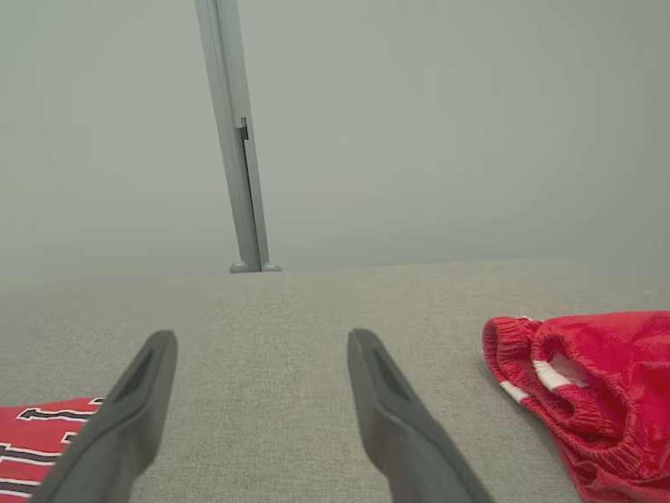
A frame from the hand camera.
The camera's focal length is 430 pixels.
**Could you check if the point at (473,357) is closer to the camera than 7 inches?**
No.

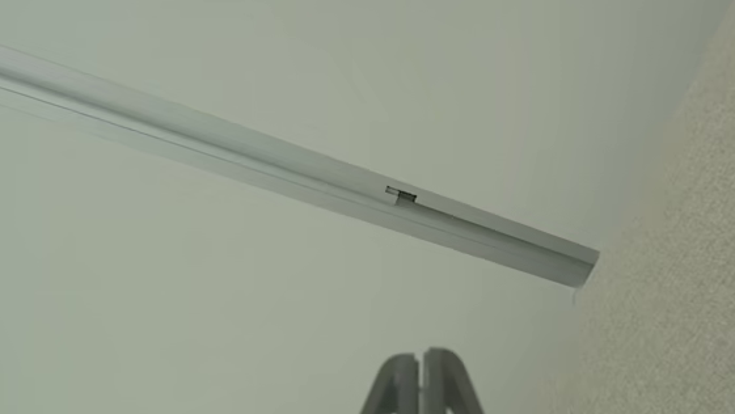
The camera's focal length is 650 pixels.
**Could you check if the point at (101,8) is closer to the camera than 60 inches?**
Yes.

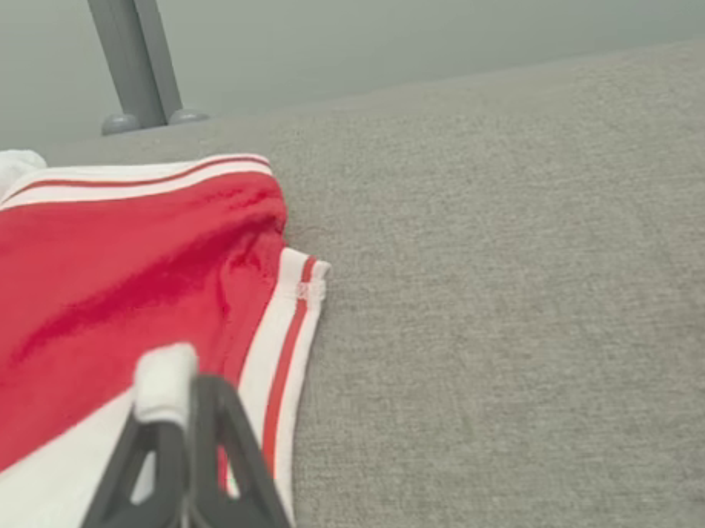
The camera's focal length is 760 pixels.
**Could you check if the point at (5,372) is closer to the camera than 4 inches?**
No.

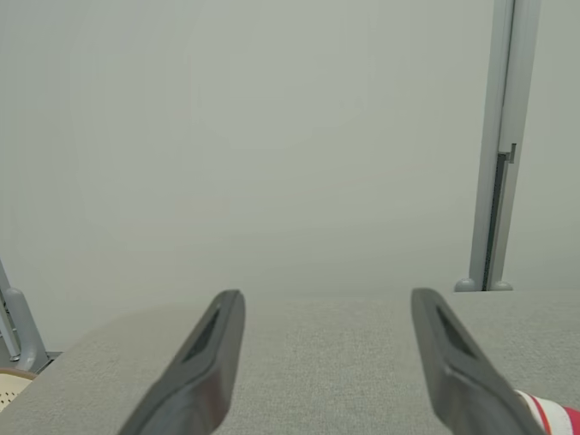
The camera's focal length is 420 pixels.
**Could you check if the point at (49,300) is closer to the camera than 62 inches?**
Yes.

